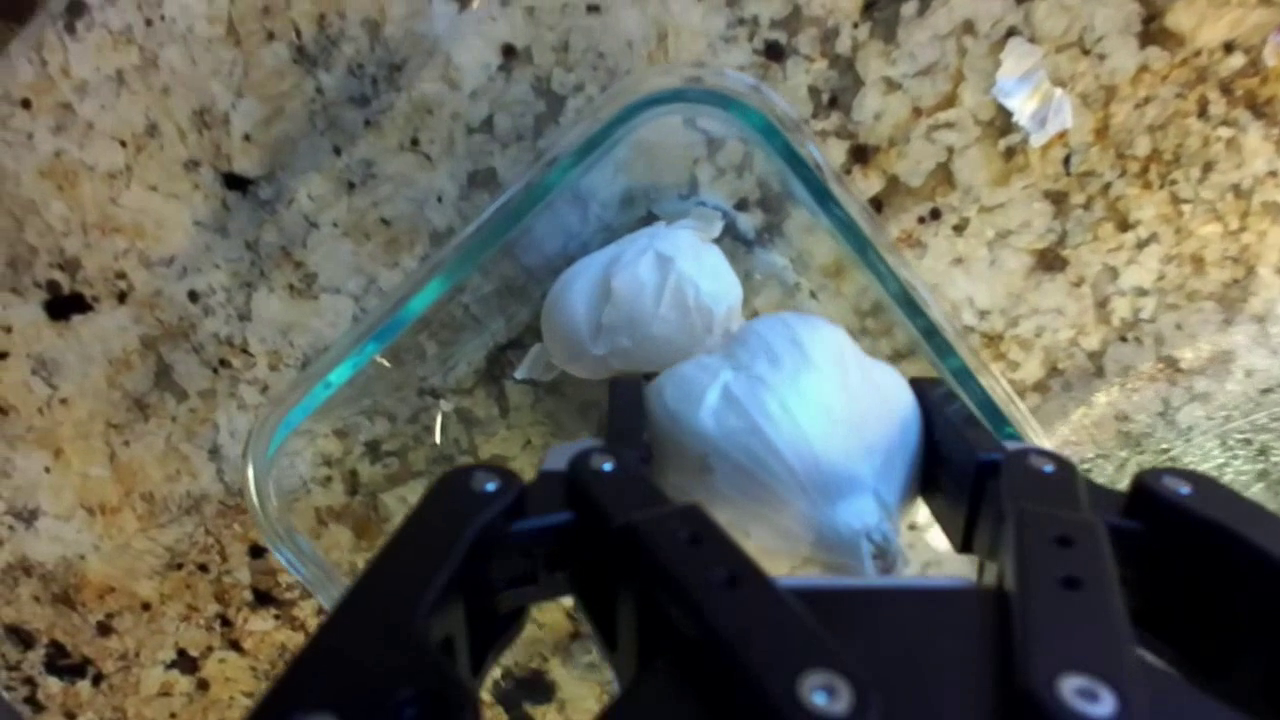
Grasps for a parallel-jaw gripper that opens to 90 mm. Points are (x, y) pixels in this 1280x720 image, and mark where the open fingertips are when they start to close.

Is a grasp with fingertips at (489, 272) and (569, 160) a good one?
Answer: No

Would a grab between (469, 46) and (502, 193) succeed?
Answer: No

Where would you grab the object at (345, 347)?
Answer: [[525, 125], [573, 269]]

